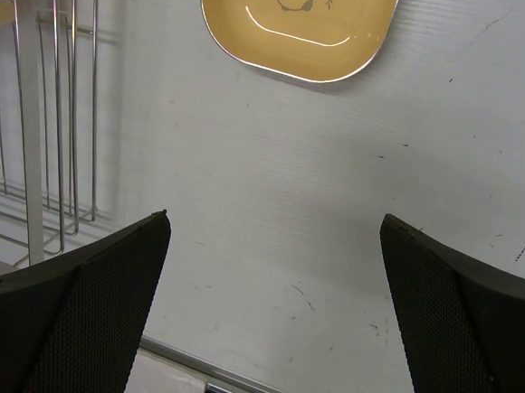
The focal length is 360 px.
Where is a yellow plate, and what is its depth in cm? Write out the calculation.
Position in the image: (305, 20)
Opposite edges: (205, 20), (390, 20)
Apparent span = 390 - 205 = 185 px
Physical span ≈ 13.7 cm
Distance from the camera = focal length · physical span / apparent span = 360 · 13.7 / 185 = 26.7 cm
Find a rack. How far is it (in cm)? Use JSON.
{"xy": [62, 205], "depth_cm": 36.1}
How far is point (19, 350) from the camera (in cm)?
6.7
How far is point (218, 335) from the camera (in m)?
0.413
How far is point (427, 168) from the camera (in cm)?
30.0
